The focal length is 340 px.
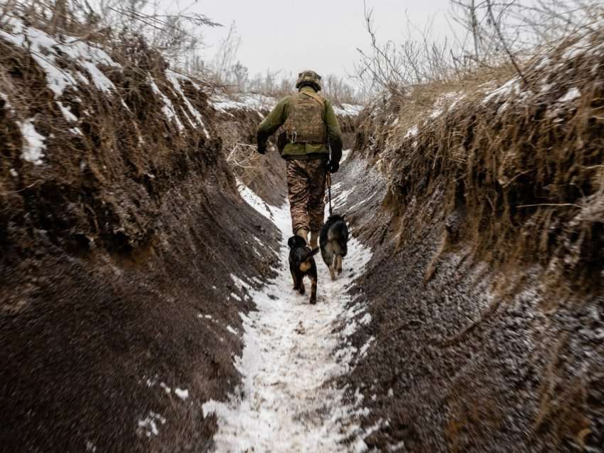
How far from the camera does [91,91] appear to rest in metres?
2.48

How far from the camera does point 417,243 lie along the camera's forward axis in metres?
3.05

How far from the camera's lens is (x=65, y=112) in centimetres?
214

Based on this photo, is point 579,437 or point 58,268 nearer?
point 579,437

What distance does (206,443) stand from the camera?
1704mm

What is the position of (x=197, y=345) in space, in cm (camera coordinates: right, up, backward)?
(-68, -77, -221)

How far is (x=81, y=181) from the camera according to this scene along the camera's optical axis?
2.04m

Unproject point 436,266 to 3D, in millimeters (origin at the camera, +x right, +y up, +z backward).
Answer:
(990, -290, -2492)

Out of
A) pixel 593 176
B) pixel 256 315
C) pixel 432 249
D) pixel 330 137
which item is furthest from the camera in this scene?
pixel 330 137

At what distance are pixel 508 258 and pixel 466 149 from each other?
1113 mm

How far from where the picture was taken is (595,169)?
4.94ft

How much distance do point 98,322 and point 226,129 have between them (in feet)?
24.9

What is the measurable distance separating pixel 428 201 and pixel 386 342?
4.98 feet

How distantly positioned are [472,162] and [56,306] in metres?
2.66

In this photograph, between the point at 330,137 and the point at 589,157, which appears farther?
the point at 330,137

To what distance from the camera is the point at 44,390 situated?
131 cm

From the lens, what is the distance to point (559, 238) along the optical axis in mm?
1573

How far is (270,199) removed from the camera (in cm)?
943

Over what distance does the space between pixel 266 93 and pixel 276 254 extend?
643 inches

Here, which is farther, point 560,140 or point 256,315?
point 256,315

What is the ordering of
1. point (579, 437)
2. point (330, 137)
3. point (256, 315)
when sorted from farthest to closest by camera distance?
point (330, 137) > point (256, 315) > point (579, 437)

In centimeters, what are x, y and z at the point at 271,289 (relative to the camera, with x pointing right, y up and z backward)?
(-36, -74, -398)

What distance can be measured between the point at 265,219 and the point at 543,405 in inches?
229
